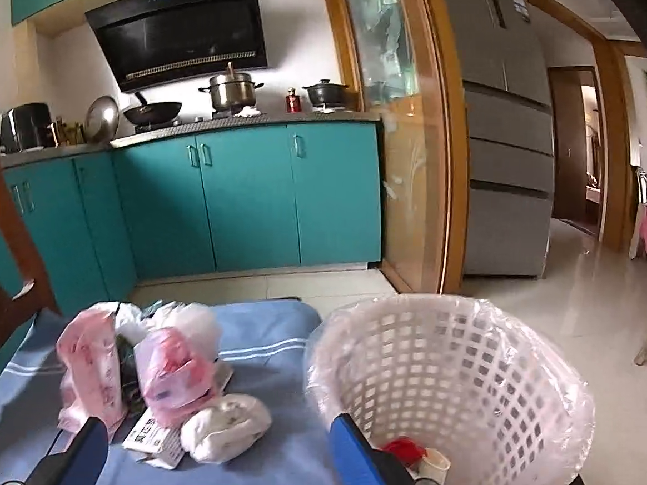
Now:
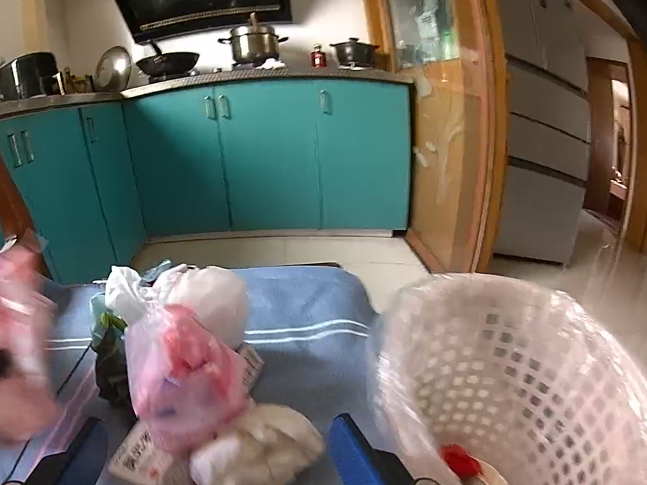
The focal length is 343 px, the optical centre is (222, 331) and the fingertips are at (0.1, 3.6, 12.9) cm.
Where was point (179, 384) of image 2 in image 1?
[171, 374]
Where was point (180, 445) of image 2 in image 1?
[174, 420]
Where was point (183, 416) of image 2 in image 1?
[174, 396]
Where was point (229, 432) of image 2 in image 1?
[205, 408]
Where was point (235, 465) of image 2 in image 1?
[209, 427]
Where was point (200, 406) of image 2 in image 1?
[185, 389]
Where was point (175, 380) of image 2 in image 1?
[168, 372]
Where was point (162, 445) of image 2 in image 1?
[162, 421]
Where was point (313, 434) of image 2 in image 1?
[264, 410]
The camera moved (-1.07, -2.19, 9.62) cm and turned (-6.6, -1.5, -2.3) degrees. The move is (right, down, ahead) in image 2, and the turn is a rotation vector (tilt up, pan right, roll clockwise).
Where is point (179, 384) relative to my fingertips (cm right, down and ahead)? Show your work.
Match in image 1: (171, 374)
Lens distortion: small
With the camera's turn undone = (171, 374) rotated by (6.6, 1.5, 2.3) degrees = (180, 332)
Shift in y = 332 - 384 = -52 px
Pixels from centre = 332 - 331 = 1 px
Depth = (focal length * move down - pixels from centre * move ahead) / shift = (343 * (-2.19) - 1 * 9.62) / (-52) = (-751.17 - 9.62) / (-52) = -760.79 / (-52) = 14.6 cm
Right of the camera = (x - centre x) * depth / focal length = (179 - 222) * 14.6 / 343 = -1.8 cm
Down from the camera = (y - centre y) * depth / focal length = (384 - 331) * 14.6 / 343 = 2.3 cm
From the fingertips = (right, down, depth) - fingertips = (-1.8, 2.3, 14.6) - (0.1, 3.6, 12.9) = (-1.9, -1.3, 1.7) cm
Would closing now pinch that exact spot? no
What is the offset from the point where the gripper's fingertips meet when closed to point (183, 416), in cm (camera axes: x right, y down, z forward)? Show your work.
Match in image 1: (174, 396)
Lens distortion: small
With the camera's turn undone = (174, 396) rotated by (6.6, 1.5, 2.3) degrees = (182, 354)
Shift in y = 354 - 416 = -62 px
Pixels from centre = 354 - 331 = 23 px
Depth = (focal length * move down - pixels from centre * move ahead) / shift = (343 * (-2.19) - 23 * 9.62) / (-62) = (-751.17 - 221.26) / (-62) = -972.43 / (-62) = 15.7 cm
Right of the camera = (x - centre x) * depth / focal length = (183 - 222) * 15.7 / 343 = -1.8 cm
Down from the camera = (y - centre y) * depth / focal length = (416 - 331) * 15.7 / 343 = 3.9 cm
From the fingertips = (right, down, depth) - fingertips = (-1.8, 3.9, 15.7) - (0.1, 3.6, 12.9) = (-1.9, 0.3, 2.8) cm
Would closing now pinch that exact spot? no
